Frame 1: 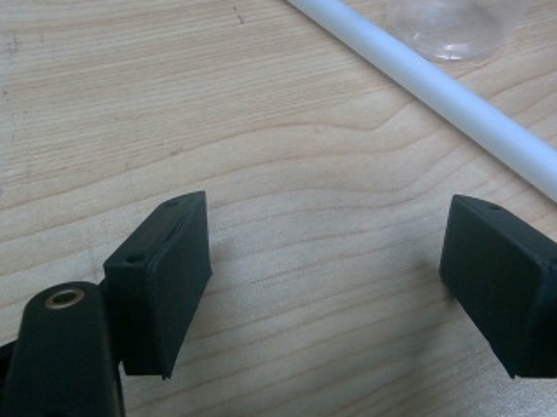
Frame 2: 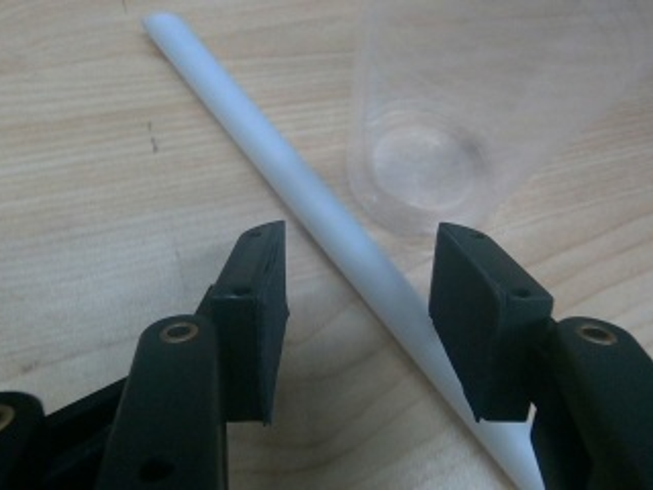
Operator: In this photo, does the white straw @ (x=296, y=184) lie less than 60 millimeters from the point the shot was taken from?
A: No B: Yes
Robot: A
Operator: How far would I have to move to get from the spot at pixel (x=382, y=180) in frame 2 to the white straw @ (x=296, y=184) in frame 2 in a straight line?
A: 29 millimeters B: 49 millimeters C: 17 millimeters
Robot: A
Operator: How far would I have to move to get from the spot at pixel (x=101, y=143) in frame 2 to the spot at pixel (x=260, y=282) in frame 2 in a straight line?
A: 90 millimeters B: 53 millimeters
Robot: A
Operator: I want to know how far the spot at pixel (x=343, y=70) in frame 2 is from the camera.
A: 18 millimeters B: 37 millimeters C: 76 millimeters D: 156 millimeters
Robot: D
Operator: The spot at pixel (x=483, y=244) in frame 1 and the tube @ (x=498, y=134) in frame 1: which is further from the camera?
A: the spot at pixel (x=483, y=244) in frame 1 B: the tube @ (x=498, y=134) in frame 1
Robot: B
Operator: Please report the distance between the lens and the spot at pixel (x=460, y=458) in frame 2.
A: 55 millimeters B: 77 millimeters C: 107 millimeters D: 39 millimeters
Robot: C
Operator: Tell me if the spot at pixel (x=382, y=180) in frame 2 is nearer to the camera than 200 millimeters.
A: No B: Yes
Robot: B
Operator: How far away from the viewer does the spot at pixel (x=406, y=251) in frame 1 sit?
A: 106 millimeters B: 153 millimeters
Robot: A
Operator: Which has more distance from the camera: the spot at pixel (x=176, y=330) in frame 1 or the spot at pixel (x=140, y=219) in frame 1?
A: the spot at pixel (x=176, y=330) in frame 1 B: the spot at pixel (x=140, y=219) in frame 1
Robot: B
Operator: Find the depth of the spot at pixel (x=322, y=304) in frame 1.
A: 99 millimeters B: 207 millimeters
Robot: A
